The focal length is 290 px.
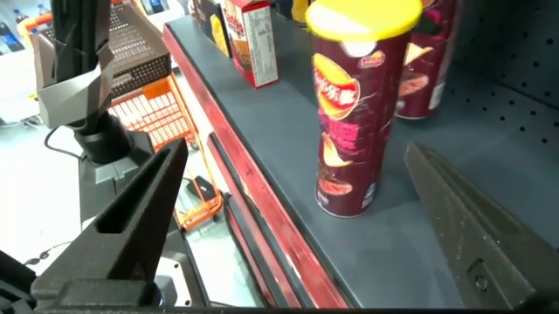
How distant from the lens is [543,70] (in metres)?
0.32

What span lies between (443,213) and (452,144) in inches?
12.51

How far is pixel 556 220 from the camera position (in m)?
0.28

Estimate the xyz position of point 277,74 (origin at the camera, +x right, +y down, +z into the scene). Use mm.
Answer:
(-1, -140, 498)

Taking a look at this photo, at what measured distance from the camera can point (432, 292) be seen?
25.3 centimetres

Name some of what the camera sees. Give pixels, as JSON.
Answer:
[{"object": "orange cart", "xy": [153, 113]}]

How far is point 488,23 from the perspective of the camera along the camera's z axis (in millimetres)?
352

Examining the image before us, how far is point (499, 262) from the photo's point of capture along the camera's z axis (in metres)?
0.07

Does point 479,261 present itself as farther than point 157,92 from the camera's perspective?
No

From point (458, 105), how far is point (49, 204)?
1.90m

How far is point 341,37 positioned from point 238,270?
3.669 feet

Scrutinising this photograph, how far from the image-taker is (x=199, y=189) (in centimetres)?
136.0

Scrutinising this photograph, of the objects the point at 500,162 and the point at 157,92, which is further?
the point at 157,92

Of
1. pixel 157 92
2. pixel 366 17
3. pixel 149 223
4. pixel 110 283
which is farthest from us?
pixel 157 92

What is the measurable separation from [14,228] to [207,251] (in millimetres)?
1075

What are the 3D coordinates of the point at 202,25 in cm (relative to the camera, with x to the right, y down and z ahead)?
(-17.0, -29.2, 64.4)

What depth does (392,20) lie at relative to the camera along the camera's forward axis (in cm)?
15.3

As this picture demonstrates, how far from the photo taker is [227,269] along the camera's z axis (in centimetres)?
114.1
